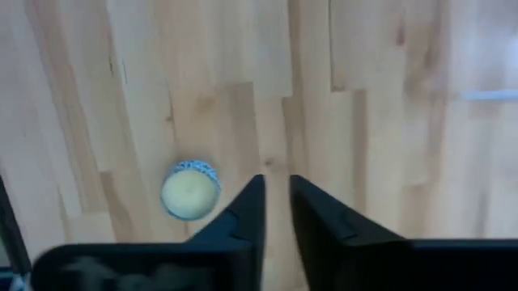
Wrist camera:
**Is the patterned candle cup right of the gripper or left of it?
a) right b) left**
b

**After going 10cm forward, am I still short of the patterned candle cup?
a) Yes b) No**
a

